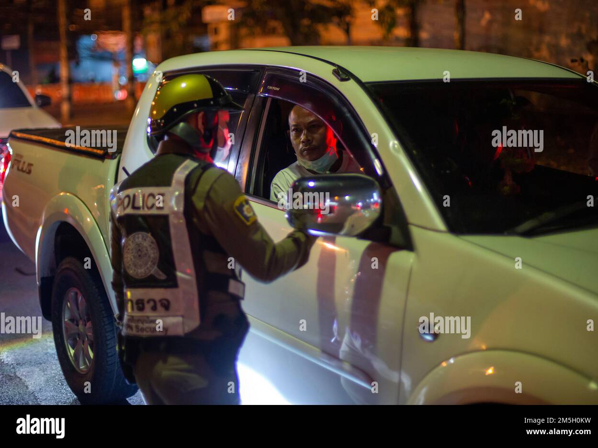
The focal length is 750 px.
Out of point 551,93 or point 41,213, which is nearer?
point 551,93

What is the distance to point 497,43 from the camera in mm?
15273

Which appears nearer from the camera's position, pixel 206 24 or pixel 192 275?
pixel 192 275

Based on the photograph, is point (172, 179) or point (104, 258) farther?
point (104, 258)

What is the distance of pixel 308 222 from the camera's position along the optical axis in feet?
7.61

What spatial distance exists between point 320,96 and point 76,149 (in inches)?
72.3

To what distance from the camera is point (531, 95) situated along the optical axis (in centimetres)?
342

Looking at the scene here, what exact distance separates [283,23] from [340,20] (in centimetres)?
138

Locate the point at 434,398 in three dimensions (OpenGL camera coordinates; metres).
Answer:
(0.40, -0.51, -2.20)

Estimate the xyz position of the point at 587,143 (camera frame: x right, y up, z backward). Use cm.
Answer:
(136, 38, -355)

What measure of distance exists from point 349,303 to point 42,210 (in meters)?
2.53

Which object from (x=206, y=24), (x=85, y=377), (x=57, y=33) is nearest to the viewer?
(x=85, y=377)

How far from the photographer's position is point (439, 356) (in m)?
2.21

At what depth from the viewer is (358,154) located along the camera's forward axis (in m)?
2.64

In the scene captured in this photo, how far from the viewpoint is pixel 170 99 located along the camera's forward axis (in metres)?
2.42

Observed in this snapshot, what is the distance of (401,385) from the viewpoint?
232 cm

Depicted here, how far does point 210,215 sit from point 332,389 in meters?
0.77

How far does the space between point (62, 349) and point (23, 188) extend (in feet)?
3.69

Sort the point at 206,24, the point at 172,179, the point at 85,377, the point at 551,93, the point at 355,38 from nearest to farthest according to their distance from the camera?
the point at 172,179 → the point at 551,93 → the point at 85,377 → the point at 355,38 → the point at 206,24

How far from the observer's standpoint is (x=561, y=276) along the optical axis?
2068 mm

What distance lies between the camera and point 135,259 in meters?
2.37

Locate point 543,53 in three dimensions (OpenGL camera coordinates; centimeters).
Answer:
(471, 329, -1447)

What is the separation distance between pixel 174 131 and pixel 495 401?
1276 mm
